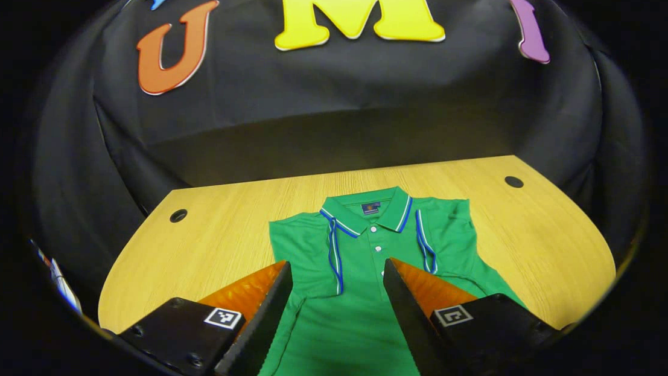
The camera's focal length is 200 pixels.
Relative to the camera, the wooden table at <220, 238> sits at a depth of 13.2 inches.
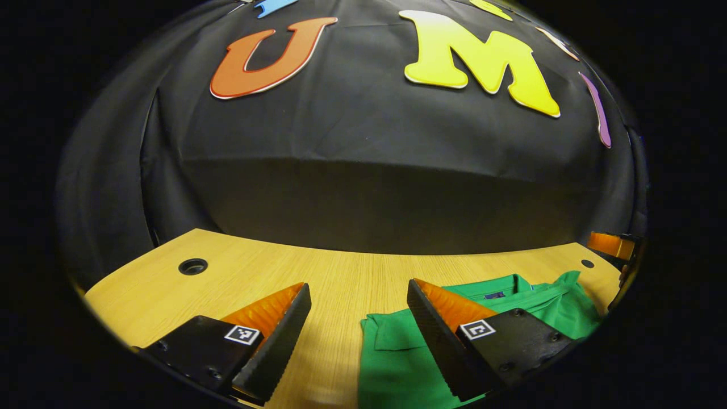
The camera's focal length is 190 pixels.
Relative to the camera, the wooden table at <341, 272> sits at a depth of 10.4 inches.
